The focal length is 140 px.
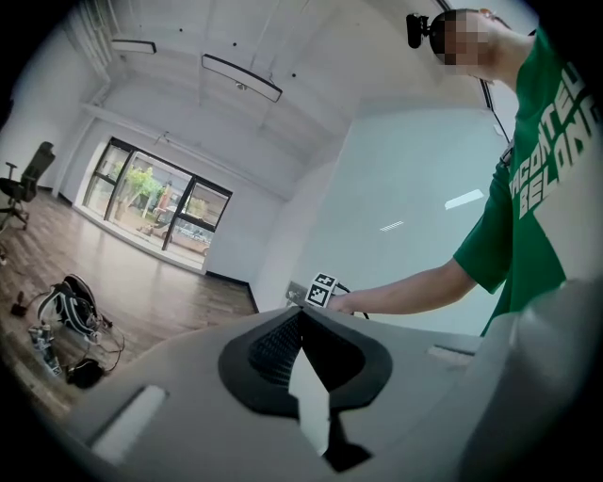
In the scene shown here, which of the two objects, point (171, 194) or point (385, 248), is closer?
point (385, 248)

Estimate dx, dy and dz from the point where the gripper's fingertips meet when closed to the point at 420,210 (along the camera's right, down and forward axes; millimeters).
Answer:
(596, -195, 487)

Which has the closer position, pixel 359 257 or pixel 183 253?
pixel 359 257

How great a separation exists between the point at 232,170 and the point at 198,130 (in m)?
1.29

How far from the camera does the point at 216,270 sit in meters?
2.60

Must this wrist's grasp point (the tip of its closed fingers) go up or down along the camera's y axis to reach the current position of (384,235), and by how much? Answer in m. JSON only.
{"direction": "up", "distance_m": 0.066}

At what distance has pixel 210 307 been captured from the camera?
1645 mm

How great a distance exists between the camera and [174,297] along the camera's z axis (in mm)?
1411

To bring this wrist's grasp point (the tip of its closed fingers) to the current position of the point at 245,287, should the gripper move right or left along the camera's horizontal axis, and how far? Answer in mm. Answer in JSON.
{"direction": "left", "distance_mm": 1200}

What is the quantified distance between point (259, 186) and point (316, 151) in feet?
4.96

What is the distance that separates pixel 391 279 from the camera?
0.62 metres

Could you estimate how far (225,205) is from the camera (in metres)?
2.69

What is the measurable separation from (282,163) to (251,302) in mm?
2864

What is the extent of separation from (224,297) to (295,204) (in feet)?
6.52

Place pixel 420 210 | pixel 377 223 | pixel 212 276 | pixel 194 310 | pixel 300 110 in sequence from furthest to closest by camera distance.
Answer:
pixel 212 276 → pixel 300 110 → pixel 194 310 → pixel 377 223 → pixel 420 210

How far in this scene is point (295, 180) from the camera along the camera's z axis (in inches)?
117.76

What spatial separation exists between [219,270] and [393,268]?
116.88 inches

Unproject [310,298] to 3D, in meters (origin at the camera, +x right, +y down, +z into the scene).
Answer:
(0.024, 0.182, 0.403)

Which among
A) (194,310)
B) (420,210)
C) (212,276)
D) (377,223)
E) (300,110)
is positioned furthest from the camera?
(212,276)

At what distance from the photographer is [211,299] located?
1828 millimetres

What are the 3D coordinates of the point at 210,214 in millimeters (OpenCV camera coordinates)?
(-1906, -498, 2644)

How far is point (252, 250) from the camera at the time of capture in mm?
2842

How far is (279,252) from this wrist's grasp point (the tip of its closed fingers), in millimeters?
2138

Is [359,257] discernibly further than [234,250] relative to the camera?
No

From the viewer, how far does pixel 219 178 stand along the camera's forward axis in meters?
2.51

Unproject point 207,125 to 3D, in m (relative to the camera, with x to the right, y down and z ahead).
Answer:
(-1.900, -2.268, 2.099)

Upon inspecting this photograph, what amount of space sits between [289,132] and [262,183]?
131.4 centimetres
